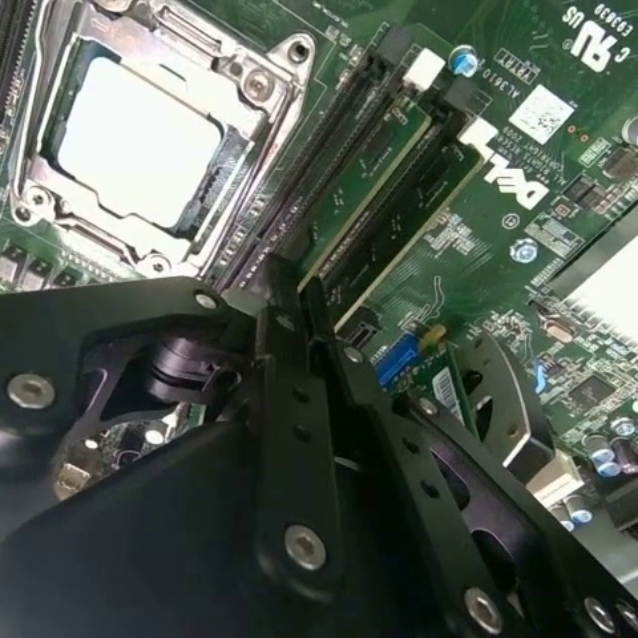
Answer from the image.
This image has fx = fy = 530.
Checking: how far is the square metallic processor seen at column 136, row 145 from my camera right now, in inches? Roughly is fine. Return JSON.
Answer: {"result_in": 6}
